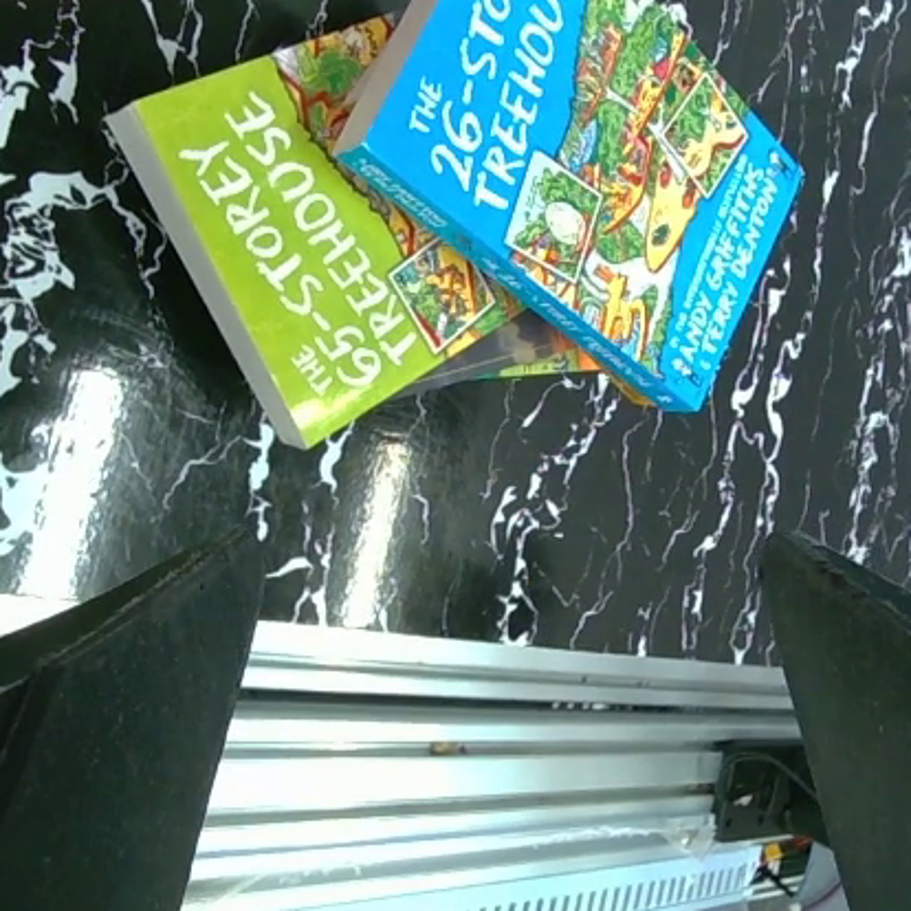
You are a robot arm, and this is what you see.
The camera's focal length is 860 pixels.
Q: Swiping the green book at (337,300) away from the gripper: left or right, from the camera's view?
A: Left
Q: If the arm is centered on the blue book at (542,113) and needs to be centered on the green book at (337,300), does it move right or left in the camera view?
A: Left
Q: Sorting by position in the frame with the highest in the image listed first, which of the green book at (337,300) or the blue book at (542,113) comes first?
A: The blue book
